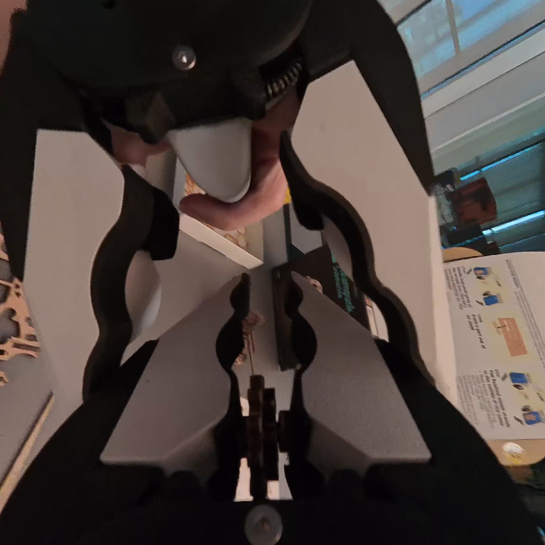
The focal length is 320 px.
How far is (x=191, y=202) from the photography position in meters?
0.147

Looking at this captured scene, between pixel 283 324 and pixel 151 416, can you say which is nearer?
pixel 151 416

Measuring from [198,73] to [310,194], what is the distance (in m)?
0.041

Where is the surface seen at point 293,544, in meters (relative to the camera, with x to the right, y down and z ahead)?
(0.003, 0.041, 0.044)

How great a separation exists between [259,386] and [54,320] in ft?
0.186

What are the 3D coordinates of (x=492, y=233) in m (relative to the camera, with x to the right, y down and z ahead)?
(3.378, -0.555, 5.043)

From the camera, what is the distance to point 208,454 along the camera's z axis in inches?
2.62

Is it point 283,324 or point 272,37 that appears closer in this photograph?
point 272,37

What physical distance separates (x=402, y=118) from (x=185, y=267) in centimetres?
39.2

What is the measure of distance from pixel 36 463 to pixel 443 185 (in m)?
3.998

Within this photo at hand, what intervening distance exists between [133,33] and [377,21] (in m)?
0.062

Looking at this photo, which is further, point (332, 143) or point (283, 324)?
point (283, 324)

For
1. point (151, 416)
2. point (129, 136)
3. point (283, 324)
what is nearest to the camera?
point (151, 416)

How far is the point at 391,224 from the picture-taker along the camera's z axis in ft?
0.275

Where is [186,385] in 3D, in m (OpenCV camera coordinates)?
(-0.022, 0.029, 0.077)

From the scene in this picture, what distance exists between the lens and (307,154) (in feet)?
0.282

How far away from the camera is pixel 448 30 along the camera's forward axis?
2.797 m

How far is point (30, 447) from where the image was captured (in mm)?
235

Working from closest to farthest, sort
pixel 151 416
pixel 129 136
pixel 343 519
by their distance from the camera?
pixel 343 519 → pixel 151 416 → pixel 129 136

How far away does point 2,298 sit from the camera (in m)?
0.260

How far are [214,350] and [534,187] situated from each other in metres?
5.479

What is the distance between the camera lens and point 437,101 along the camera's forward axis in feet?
10.486

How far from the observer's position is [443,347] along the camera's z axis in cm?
8.3
